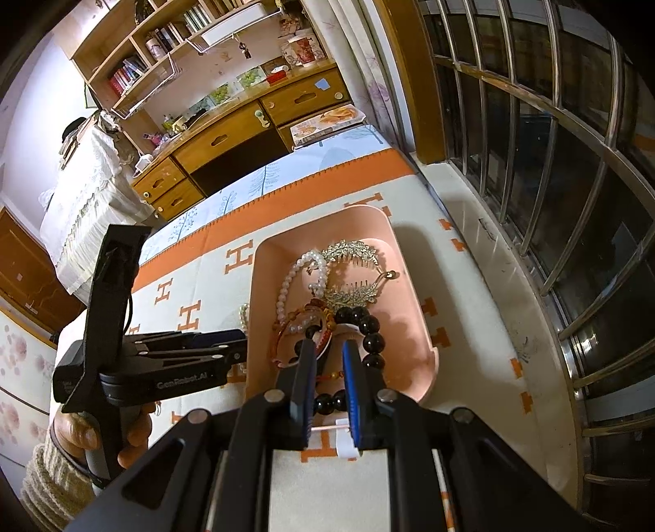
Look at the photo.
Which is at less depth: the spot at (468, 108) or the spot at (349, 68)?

the spot at (468, 108)

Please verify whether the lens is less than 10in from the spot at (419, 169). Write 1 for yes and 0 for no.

0

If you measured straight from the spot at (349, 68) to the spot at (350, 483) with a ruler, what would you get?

44.0in

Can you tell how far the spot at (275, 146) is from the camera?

40.4in

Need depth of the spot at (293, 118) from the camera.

34.6in

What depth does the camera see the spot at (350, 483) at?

5.6in

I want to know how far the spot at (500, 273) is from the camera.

20.5in

